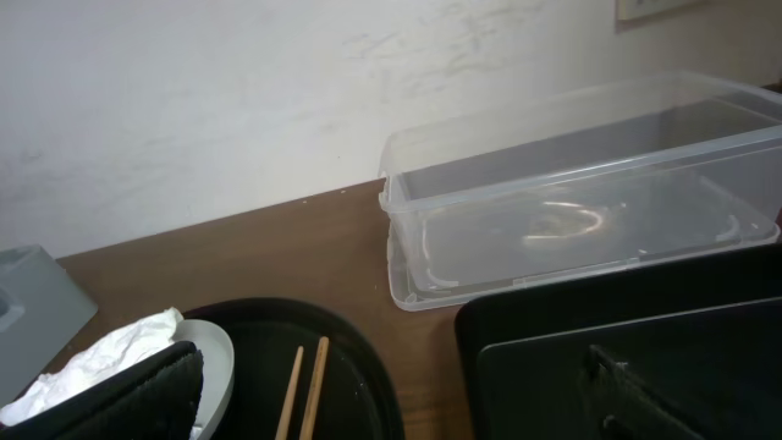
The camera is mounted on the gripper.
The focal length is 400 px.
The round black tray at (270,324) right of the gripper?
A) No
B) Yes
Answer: A
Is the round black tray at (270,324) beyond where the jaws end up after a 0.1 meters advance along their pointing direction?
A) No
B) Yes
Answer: B
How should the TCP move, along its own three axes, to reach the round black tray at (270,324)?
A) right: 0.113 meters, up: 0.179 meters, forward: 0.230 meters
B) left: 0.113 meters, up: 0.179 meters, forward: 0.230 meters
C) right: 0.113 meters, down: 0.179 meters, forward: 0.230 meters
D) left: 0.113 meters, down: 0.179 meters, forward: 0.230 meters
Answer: D
